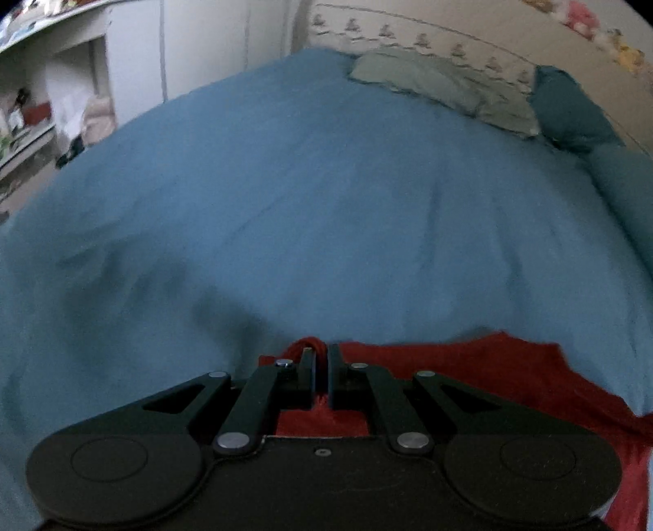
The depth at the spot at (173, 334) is 8 in.
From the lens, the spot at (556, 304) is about 11 in away.
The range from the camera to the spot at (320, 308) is 9 in.
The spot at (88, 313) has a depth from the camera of 8 in.
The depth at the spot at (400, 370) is 8 in.
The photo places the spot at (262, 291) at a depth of 9 in.
